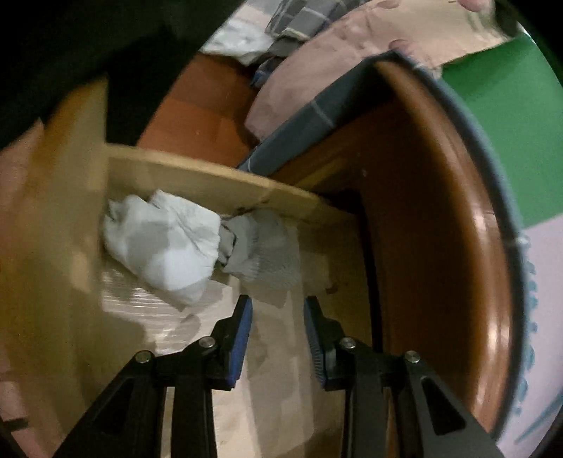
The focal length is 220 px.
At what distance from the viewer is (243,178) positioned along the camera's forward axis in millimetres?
202

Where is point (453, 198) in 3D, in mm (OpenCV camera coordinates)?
(96, -25, 88)

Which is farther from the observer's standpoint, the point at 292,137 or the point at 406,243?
the point at 292,137

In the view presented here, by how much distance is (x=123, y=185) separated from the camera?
16.3 centimetres

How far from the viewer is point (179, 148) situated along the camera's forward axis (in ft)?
1.668

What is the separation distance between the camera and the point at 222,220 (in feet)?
0.777

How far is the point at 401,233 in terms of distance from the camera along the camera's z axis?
0.472 ft

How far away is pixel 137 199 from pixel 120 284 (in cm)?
7.8

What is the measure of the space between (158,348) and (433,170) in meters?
0.256

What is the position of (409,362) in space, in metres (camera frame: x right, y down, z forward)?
(0.050, 0.045, 0.062)

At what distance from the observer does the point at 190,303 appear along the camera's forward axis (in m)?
0.191

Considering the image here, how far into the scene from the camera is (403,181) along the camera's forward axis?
0.449ft

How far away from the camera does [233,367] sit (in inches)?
2.72

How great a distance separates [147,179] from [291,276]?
0.200m

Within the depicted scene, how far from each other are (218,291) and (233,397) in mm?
119

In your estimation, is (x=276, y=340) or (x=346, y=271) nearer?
(x=276, y=340)

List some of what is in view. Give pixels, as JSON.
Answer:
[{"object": "crumpled white underwear", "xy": [162, 242]}]
